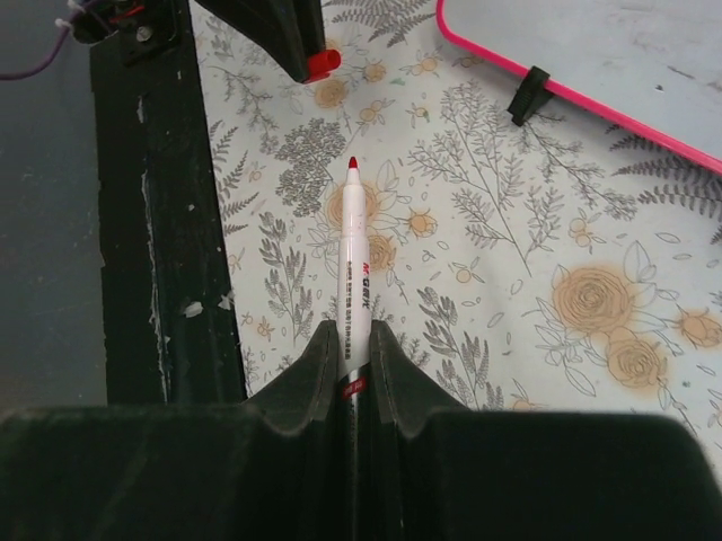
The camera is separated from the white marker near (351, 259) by 137 millimetres.
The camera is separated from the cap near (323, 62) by 252 millimetres.
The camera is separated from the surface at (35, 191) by 443 millimetres.
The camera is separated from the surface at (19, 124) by 483 millimetres.
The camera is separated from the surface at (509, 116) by 309 millimetres.
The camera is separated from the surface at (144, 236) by 381 millimetres.
